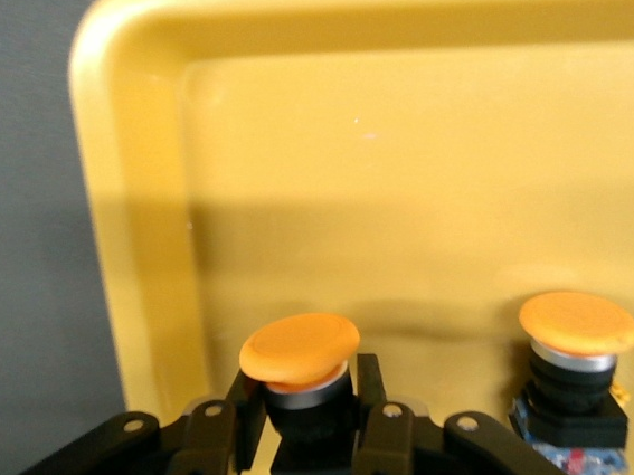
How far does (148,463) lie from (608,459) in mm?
167

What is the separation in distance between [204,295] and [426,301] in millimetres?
99

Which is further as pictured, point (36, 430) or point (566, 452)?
point (36, 430)

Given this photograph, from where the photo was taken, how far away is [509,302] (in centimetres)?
18.1

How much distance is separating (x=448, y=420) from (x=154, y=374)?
0.12 metres

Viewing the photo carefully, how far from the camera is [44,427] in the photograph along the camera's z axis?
0.23m

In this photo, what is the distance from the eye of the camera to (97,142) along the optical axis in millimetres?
149

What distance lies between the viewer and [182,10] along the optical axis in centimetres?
13.4

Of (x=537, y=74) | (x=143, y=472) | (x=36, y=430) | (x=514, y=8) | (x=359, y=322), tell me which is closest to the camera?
(x=143, y=472)

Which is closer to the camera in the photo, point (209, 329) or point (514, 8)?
point (514, 8)

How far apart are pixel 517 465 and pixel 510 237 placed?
3.98 inches

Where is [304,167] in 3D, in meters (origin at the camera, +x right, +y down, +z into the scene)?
(-0.005, -0.029, 0.175)

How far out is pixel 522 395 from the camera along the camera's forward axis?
0.18 metres

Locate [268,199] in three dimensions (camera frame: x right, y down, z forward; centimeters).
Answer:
(-2.0, -1.6, 18.1)

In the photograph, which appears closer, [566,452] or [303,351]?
[303,351]

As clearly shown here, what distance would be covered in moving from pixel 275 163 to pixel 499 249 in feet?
0.32

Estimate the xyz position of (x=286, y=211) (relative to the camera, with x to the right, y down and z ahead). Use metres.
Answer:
(-0.013, -0.011, 0.182)

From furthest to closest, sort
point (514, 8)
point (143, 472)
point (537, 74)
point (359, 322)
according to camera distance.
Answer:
point (359, 322) > point (537, 74) > point (514, 8) > point (143, 472)

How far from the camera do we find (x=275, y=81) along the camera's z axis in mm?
167

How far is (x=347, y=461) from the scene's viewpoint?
0.13 meters

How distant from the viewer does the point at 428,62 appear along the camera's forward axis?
0.16 m

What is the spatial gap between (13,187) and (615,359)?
0.26m

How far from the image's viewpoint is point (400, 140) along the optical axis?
168mm
